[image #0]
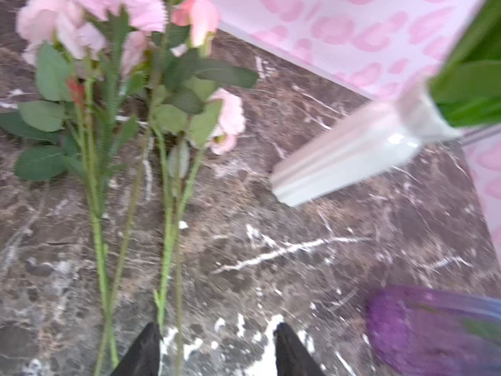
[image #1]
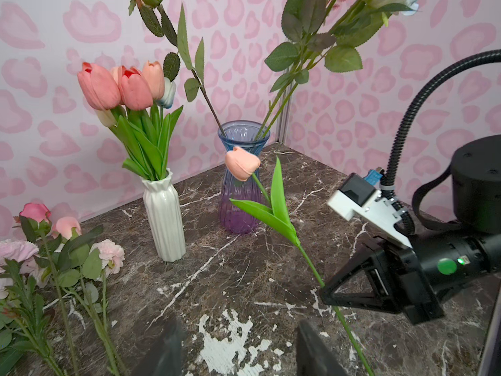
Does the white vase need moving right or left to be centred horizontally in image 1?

right

